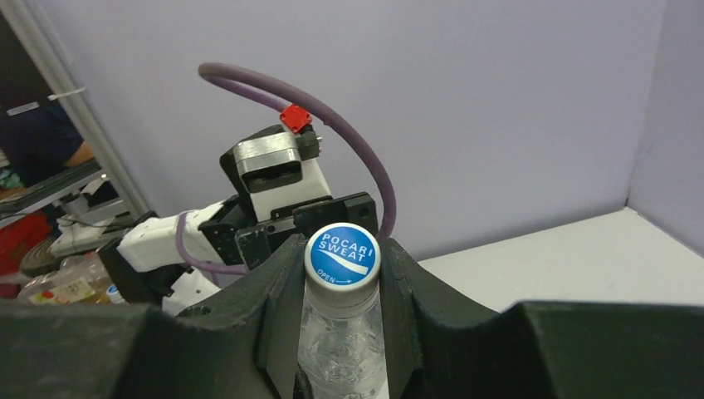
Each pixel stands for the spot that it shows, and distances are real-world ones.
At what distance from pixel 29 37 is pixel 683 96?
3.569ft

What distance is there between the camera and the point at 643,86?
2.322 feet

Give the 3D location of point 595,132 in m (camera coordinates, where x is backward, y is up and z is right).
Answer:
(-0.746, 0.139, 0.515)

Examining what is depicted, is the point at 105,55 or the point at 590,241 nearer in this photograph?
the point at 105,55

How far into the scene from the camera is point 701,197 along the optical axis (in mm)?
668

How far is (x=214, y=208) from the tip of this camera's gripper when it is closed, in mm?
335

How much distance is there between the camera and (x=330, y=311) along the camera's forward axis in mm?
136

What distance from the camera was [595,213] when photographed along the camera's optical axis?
856 millimetres

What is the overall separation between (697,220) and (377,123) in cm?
64.6

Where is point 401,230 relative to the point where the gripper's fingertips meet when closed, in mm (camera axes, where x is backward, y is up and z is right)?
(-660, -53, 119)

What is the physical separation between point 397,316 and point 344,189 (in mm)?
644

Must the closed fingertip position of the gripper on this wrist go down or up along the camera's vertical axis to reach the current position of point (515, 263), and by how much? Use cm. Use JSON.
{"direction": "down", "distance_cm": 12.0}

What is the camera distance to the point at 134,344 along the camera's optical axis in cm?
3.5

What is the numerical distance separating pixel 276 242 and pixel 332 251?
14.1cm

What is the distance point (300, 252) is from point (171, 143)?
0.614 metres

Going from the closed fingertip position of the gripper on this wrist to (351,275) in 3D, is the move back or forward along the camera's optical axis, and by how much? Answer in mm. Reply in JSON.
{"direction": "back", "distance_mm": 24}

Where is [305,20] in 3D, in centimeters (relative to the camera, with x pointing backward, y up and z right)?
(-57.5, 28.6, -7.0)

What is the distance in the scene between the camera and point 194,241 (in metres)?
0.423

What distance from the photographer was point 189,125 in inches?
25.02

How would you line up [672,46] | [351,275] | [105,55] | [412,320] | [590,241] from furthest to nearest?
[590,241], [672,46], [105,55], [351,275], [412,320]

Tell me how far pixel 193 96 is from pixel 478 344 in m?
0.662

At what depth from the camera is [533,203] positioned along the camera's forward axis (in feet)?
2.685

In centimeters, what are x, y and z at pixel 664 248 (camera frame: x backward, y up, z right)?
(-72.6, -10.0, 64.3)

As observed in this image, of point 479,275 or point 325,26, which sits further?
point 479,275

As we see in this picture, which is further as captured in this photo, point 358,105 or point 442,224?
point 442,224

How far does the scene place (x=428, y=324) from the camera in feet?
0.214

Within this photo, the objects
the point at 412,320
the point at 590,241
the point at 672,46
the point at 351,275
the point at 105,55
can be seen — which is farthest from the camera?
the point at 590,241
